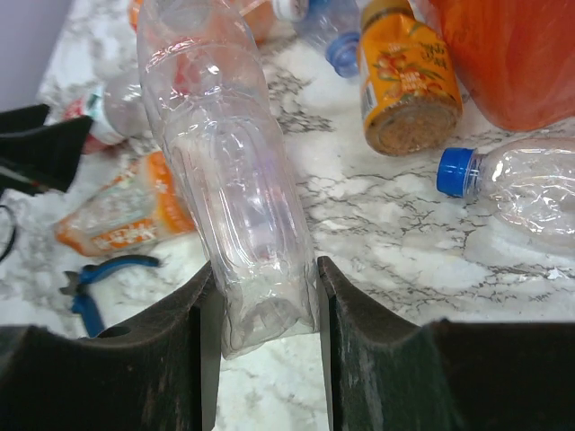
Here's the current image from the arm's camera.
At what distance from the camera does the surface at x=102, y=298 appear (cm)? 40.1 cm or so.
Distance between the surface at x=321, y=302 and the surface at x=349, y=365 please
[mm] roughly 55 mm
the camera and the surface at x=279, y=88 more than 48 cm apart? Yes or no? No.
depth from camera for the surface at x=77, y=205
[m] Close to 0.462 m.
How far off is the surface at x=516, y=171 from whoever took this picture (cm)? The depth is 19.5 cm.
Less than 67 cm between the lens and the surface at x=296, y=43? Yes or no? Yes.
